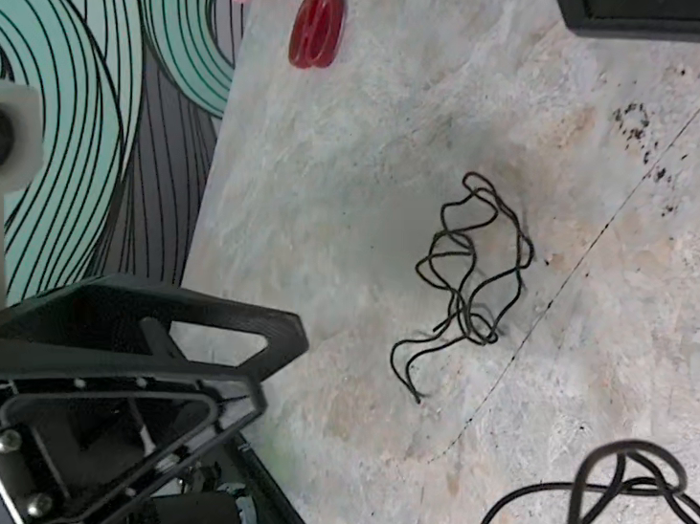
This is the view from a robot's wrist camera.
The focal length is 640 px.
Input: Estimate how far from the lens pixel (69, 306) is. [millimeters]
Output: 281 millimeters
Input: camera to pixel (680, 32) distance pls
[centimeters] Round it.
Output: 21 centimeters
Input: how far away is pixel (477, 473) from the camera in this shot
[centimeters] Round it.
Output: 31 centimeters
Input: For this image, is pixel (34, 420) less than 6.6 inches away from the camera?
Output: no
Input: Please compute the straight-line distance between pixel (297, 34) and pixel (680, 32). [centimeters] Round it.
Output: 37 centimeters
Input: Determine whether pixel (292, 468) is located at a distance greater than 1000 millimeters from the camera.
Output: no
